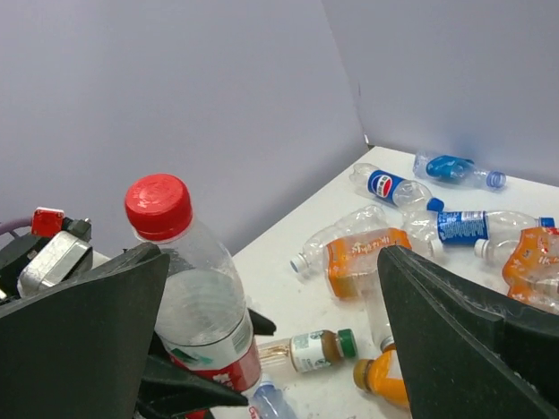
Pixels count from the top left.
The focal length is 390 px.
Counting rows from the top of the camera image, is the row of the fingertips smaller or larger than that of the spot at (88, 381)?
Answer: The row number is smaller for the fingertips.
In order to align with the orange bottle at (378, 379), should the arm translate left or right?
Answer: Right!
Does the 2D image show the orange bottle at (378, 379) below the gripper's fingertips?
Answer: Yes.
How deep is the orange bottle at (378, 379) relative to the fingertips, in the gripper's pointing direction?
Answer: Looks like 6 cm.
